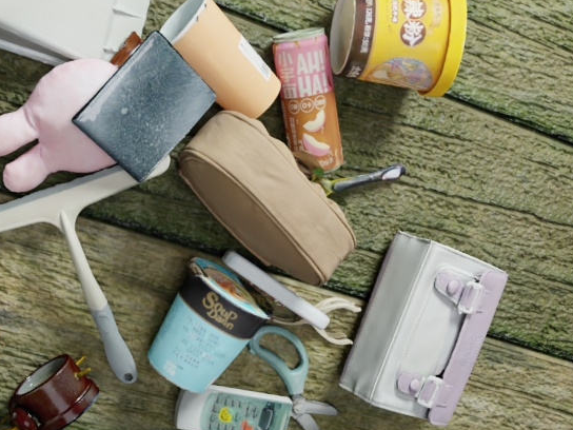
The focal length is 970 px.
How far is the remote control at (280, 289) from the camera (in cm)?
106.9
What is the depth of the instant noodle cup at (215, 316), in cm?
105.6
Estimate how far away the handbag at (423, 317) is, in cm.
112.5
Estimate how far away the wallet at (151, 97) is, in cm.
94.7
